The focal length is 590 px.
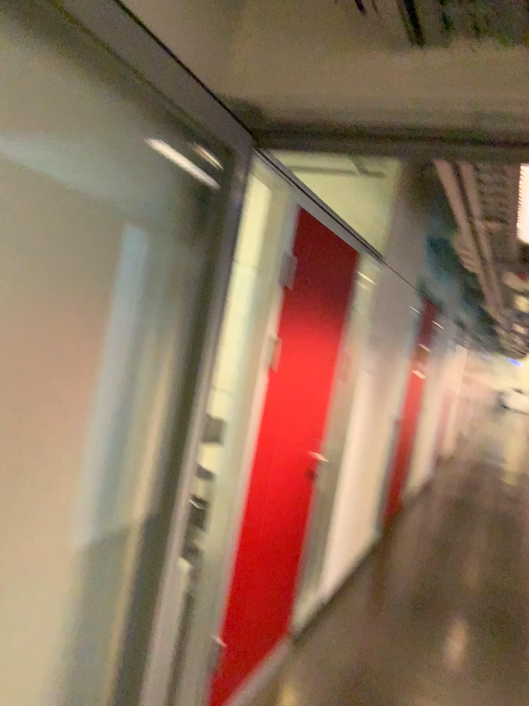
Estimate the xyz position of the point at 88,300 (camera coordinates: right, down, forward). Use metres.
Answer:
(-0.36, -0.09, 1.20)

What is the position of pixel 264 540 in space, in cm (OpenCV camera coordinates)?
(0, 90, 270)

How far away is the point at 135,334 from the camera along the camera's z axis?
55.8 inches

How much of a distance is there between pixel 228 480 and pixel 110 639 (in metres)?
0.73

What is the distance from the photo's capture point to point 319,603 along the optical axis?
11.5ft

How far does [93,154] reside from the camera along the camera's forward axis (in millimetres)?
1146

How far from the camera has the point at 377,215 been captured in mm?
3637

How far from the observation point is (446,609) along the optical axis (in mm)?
3752

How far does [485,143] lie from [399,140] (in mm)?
192

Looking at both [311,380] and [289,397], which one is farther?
[311,380]

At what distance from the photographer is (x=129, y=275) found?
4.42ft

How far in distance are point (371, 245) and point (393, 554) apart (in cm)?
246

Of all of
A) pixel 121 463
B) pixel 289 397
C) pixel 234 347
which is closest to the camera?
pixel 121 463

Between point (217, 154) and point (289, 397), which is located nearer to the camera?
point (217, 154)

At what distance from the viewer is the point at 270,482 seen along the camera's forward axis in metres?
2.63

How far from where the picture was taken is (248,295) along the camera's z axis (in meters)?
2.06

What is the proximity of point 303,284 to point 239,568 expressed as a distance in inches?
49.0

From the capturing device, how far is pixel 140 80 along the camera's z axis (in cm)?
111

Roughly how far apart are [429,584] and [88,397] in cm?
359

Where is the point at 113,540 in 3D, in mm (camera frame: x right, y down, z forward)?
(-387, 501, 1506)

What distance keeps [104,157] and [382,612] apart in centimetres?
326

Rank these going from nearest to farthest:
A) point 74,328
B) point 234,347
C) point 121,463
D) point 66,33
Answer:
1. point 66,33
2. point 74,328
3. point 121,463
4. point 234,347

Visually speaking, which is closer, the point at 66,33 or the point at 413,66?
the point at 66,33
